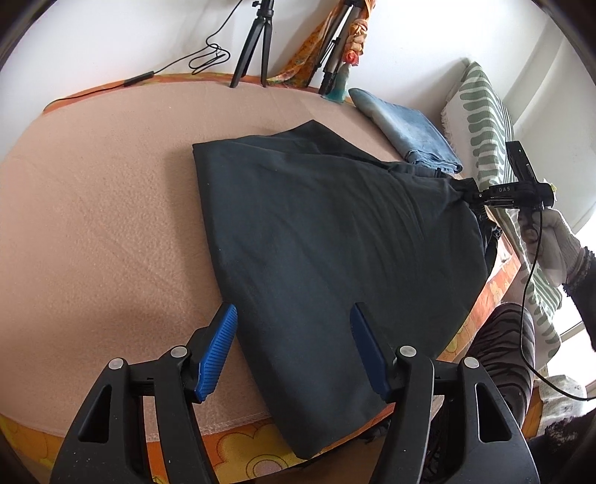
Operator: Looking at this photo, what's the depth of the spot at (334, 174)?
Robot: 248 millimetres.
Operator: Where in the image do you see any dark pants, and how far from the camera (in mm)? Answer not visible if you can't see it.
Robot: (335, 238), 203 millimetres
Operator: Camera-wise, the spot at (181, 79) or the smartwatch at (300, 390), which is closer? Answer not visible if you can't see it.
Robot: not visible
